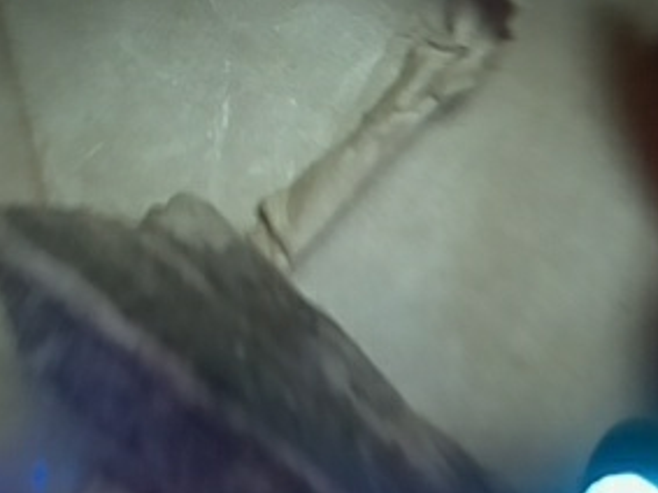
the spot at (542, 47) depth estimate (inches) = 4
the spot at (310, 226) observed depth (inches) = 3
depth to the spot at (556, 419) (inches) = 4
